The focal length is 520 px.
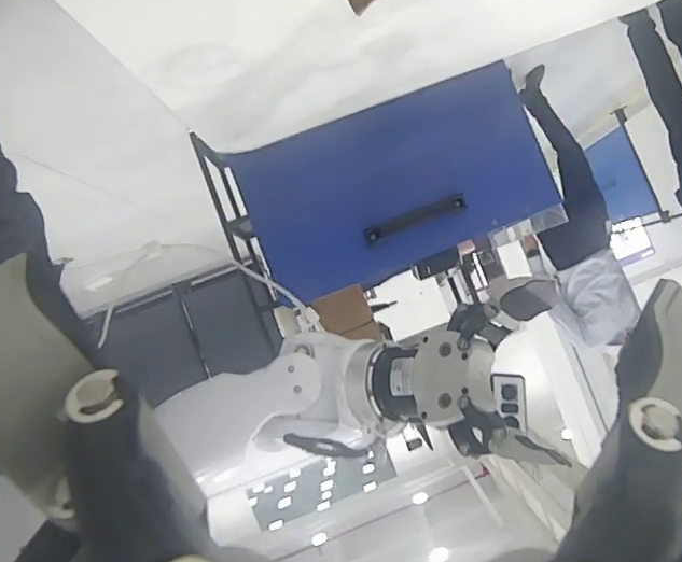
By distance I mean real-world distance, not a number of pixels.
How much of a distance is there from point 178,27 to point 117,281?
3.246 m

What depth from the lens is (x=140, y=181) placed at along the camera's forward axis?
231.5cm

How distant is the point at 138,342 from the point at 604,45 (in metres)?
3.665

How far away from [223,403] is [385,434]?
0.140 m

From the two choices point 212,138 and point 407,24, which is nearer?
point 407,24

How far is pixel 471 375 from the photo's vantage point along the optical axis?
392mm

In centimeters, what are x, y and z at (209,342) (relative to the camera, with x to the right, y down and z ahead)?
(-101.4, 47.8, 412.0)

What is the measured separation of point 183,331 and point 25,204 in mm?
3346

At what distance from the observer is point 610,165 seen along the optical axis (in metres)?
4.180

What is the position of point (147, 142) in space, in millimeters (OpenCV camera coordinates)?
(-730, -522, 1981)

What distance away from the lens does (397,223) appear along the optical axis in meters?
0.646

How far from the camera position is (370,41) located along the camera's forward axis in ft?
1.469

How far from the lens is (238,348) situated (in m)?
4.157

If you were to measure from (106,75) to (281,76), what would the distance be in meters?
1.258

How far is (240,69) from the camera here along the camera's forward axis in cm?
42.1

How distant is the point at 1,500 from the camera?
1.648ft

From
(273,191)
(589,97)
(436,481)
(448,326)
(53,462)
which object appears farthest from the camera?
(436,481)

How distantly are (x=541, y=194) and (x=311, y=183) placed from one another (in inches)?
12.10

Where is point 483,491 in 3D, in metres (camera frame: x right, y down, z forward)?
(1.822, 2.703, 6.558)

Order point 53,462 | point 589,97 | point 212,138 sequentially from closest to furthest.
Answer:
1. point 53,462
2. point 212,138
3. point 589,97

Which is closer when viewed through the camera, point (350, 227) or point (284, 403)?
point (284, 403)

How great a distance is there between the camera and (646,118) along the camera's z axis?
3952 mm

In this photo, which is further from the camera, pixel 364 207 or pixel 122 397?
pixel 364 207
